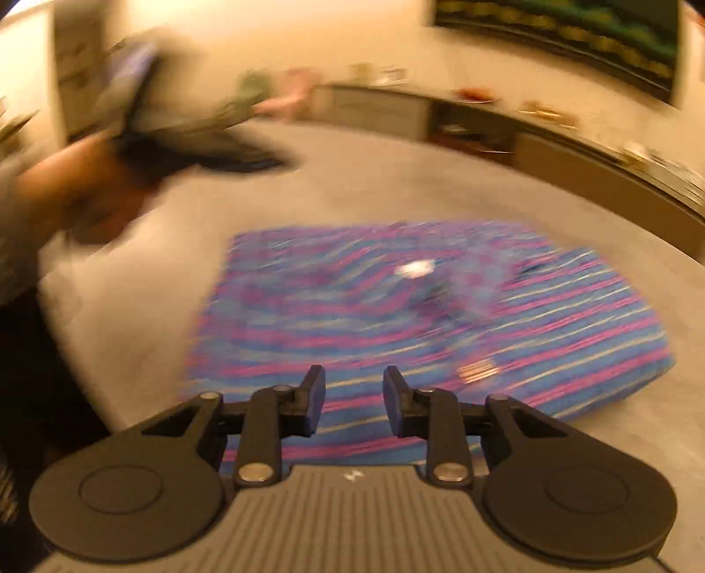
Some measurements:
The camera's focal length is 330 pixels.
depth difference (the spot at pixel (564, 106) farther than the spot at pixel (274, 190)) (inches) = 34.3
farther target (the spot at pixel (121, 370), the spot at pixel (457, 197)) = spot at pixel (457, 197)
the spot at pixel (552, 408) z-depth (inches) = 6.8
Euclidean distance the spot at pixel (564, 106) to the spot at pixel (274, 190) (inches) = 72.0
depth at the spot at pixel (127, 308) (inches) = 10.8
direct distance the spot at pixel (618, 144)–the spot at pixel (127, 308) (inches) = 81.7
